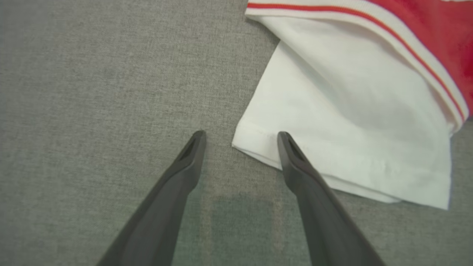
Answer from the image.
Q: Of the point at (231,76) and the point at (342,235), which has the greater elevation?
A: the point at (342,235)
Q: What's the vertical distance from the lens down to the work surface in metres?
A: roughly 0.108m
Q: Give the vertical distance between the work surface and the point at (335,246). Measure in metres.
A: roughly 0.049m
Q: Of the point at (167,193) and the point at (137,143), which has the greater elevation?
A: the point at (167,193)
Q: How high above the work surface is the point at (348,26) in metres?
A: roughly 0.021m
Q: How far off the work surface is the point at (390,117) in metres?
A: roughly 0.016m
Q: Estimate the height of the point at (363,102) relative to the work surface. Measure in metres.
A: roughly 0.016m
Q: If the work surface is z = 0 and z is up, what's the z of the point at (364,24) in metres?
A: roughly 0.028m
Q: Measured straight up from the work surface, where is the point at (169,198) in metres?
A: roughly 0.037m
